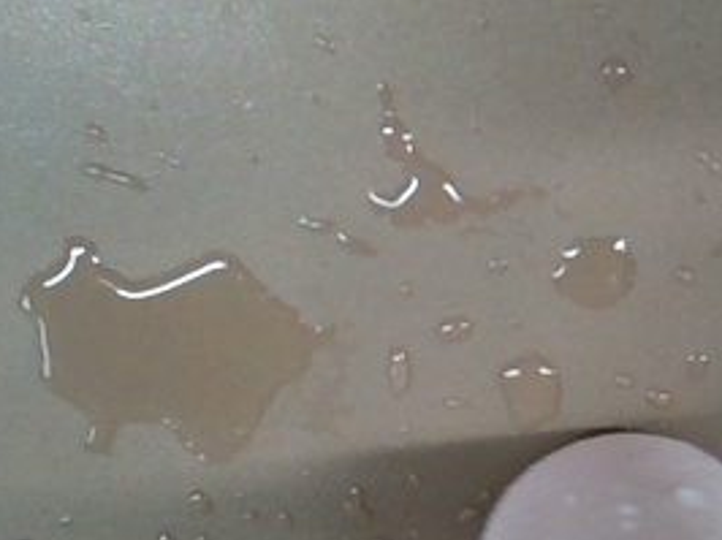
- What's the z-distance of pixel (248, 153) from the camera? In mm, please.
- about 197 millimeters
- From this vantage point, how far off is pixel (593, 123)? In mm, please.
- about 187 millimeters
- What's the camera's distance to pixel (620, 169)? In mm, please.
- about 189 millimeters
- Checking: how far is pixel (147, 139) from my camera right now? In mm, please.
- about 199 millimeters
